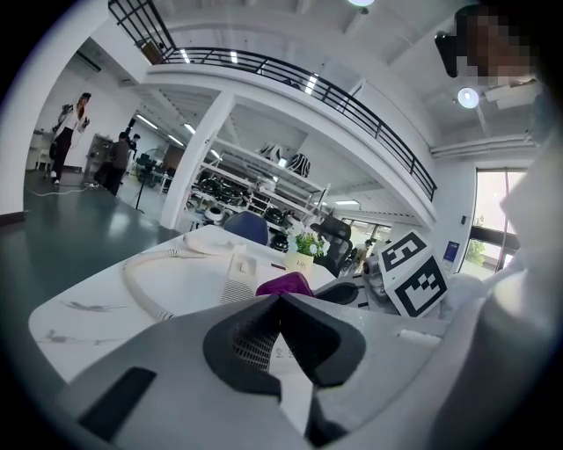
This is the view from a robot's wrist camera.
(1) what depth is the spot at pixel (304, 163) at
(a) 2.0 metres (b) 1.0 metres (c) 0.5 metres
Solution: a
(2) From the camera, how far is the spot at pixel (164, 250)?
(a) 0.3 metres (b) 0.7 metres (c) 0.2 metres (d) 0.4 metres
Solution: a
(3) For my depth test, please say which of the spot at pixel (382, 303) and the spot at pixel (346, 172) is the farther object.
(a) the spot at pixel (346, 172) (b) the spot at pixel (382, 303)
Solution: a
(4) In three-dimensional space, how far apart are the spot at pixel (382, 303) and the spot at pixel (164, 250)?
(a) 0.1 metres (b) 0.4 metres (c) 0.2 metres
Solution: b
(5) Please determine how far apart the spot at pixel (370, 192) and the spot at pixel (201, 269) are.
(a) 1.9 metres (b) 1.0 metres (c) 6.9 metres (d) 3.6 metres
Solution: d
